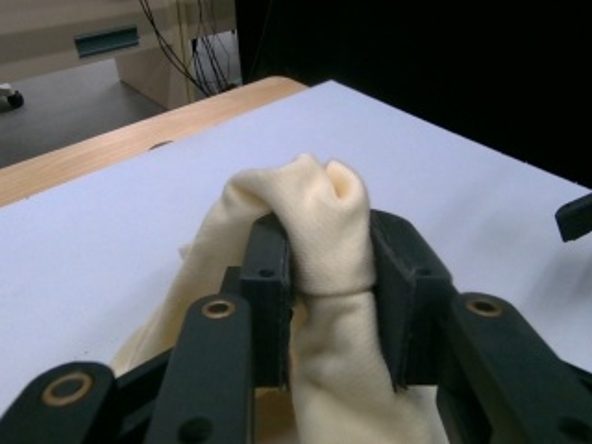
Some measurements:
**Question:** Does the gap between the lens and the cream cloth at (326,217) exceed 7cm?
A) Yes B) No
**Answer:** A

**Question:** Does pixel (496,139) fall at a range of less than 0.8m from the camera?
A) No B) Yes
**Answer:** A

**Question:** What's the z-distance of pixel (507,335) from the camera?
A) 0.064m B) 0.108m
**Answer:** A

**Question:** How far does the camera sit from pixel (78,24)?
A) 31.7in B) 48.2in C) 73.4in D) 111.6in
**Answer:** B

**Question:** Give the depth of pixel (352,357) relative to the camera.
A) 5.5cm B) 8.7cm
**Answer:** B

